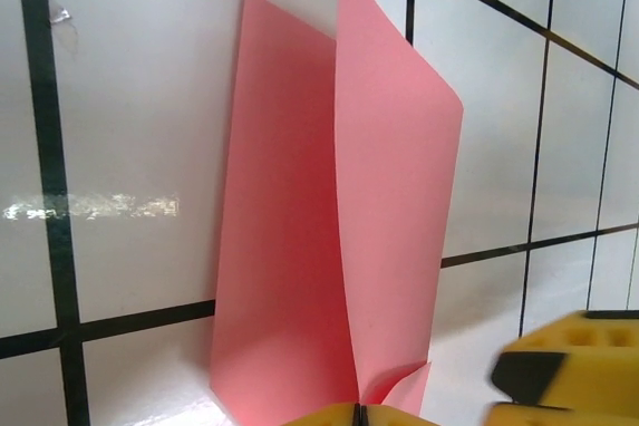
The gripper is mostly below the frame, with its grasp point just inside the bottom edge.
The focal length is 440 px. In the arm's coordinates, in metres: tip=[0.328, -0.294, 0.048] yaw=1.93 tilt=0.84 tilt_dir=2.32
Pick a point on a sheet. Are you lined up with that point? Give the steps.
Sheet: pixel (290, 216)
Spot straight below the gripper: (264, 373)
Gap right in the image ≈ 0.009 m
Gap up in the image ≈ 0.042 m
Image right, in the arm's axes = (cos(yaw), sin(yaw)) = (cos(1.93), sin(1.93)) = (-0.352, 0.936)
Image up, in the arm's axes = (-sin(yaw), cos(yaw)) = (-0.936, -0.352)
Move = gap right × image right + gap up × image up = 0.009 × (-0.352, 0.936) + 0.042 × (-0.936, -0.352) = (-0.042, -0.006) m
New position = tip + move = (0.328, -0.294) + (-0.042, -0.006) = (0.286, -0.300) m
Distance to move = √((-0.042)² + (-0.006)²) = 0.042 m
Lined up (within 0.02 m)? 0.042 ≥ 0.02, so no
